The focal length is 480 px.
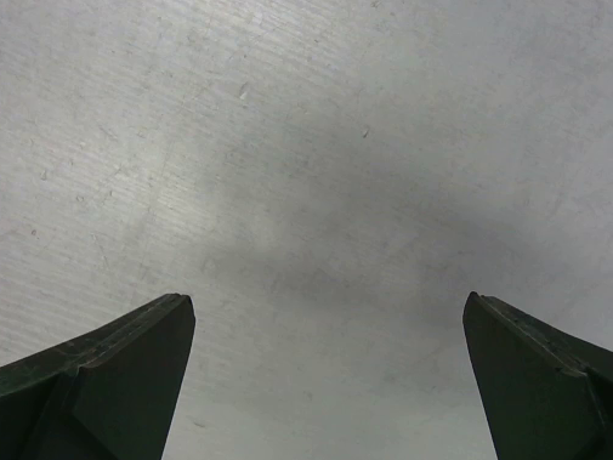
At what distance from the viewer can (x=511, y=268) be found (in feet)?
0.723

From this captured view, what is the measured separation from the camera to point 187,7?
193 mm

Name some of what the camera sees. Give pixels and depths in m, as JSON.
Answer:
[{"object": "table", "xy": [344, 96], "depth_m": 0.202}]

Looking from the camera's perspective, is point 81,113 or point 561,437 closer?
point 561,437

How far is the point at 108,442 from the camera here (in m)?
0.096

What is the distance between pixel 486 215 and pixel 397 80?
0.072 m

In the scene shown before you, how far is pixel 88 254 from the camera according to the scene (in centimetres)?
21.9

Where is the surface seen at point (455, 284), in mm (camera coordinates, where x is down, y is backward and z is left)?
(26, -222, -71)

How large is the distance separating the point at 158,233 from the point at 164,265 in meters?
0.015

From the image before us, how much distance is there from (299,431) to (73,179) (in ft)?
0.530

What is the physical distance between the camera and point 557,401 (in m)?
0.088

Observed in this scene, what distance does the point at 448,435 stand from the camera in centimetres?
24.3

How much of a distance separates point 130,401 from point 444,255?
155mm

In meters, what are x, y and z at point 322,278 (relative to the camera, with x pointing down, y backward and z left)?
(0.023, -0.222, -0.008)

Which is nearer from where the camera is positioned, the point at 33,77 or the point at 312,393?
the point at 33,77

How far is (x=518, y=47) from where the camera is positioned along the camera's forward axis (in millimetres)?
196

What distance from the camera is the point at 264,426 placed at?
242mm

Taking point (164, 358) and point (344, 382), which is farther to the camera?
point (344, 382)
